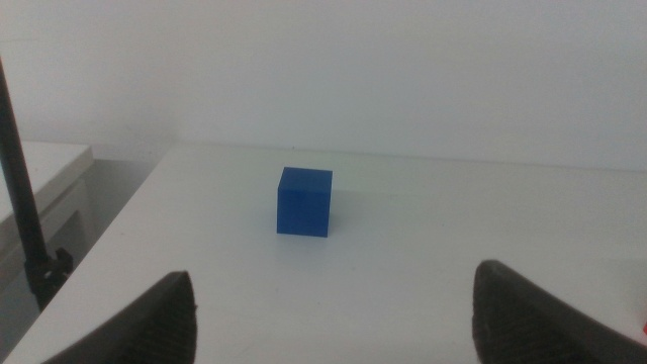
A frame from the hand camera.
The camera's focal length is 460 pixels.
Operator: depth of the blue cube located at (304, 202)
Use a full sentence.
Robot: In camera coordinates, the blue cube located at (304, 202) has a depth of 44.1 centimeters.
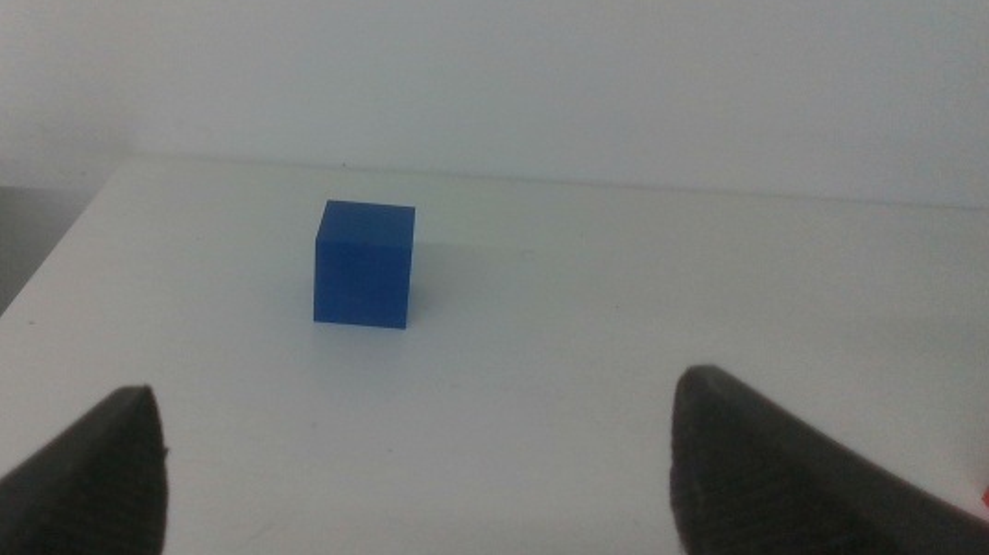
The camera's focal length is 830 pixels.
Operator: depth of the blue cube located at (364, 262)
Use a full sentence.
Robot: In camera coordinates, the blue cube located at (364, 262) has a depth of 44.1 centimeters.
